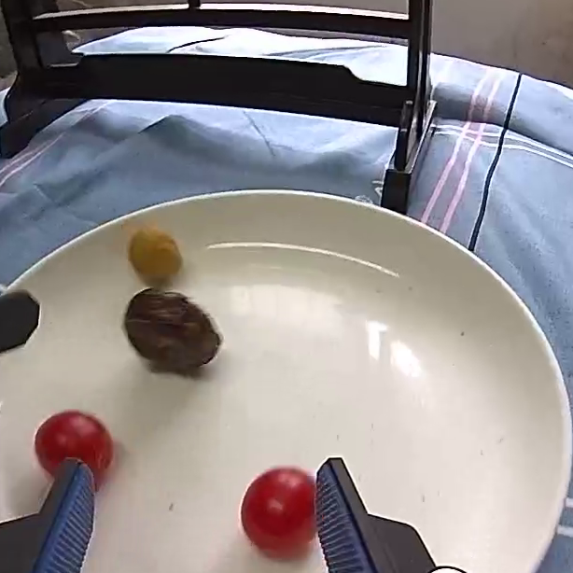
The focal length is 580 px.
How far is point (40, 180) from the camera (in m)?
0.391
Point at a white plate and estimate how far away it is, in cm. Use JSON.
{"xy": [376, 346], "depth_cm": 25.4}
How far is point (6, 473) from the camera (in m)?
0.222
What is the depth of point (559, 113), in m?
0.428
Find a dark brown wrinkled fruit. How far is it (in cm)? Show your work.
Pixel: (168, 329)
Edge pixels: (129, 301), (210, 361)
Size in the image = √((210 − 129)² + (361 − 301)²) = 101 px
Actual size ≈ 4.3 cm
Depth = focal length × actual size ÷ size in the image = 580 × 4.3 ÷ 101 = 24.7 cm
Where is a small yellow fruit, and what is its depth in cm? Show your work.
Pixel: (153, 250)
Edge pixels: (133, 233), (175, 274)
Size in the image = √((175 − 133)² + (274 − 233)²) = 59 px
Actual size ≈ 3.0 cm
Depth = focal length × actual size ÷ size in the image = 580 × 3.0 ÷ 59 = 29.5 cm
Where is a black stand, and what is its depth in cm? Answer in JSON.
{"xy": [54, 81], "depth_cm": 49.2}
